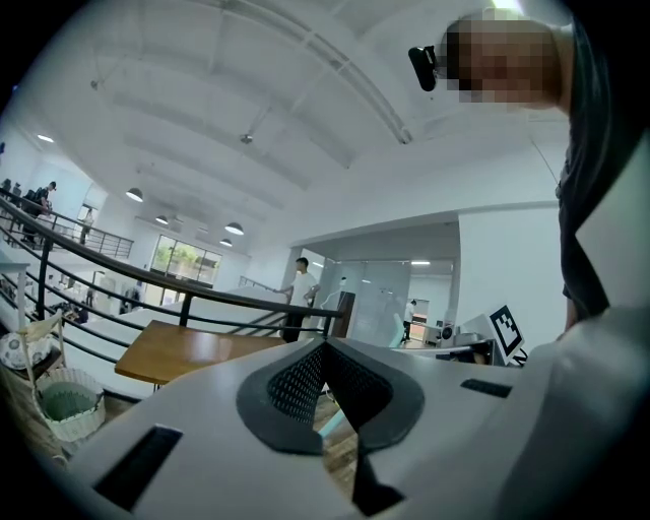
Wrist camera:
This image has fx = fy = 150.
> How far is the spot at pixel 302,201 from where the picture was taken? (Unit: metres) Tell me briefly.
Roughly 3.85 metres.
> Between the spot at pixel 315,235 and the spot at pixel 431,303, what's the distance? (Unit: metres) Tell me briefly.
5.18 metres
> Estimate the real-world distance between the spot at pixel 310,223 and the spot at pixel 274,248. (Unit: metres) Tell me briefly.
The distance is about 2.36 metres.
